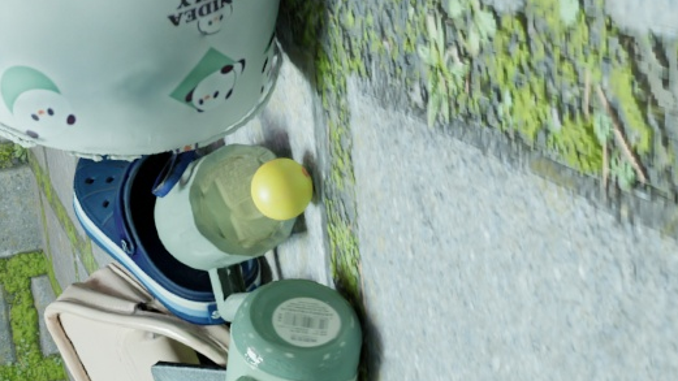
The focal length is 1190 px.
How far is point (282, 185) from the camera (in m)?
0.756
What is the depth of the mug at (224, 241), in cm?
84.8
